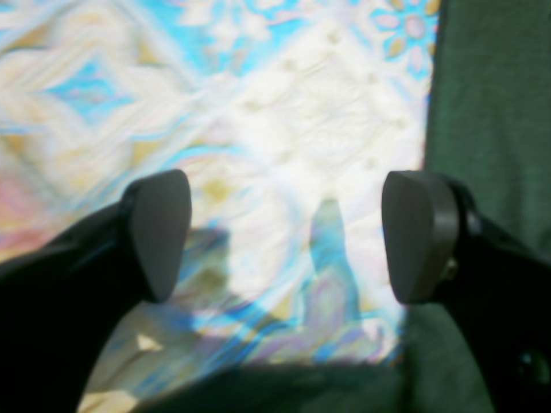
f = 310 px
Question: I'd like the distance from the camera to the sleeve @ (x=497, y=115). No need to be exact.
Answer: That's 8 inches.

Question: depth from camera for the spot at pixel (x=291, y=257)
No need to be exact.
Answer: 7 inches or so.

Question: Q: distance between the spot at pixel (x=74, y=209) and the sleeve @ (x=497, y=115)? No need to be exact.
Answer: About 10 inches, straight-line.

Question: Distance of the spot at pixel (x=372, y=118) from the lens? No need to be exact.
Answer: Maybe 7 inches.

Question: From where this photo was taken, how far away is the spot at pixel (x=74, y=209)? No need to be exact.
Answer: The camera is 6 inches from the spot at pixel (x=74, y=209).

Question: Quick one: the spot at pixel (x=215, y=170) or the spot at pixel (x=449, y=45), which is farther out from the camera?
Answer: It would be the spot at pixel (x=449, y=45).

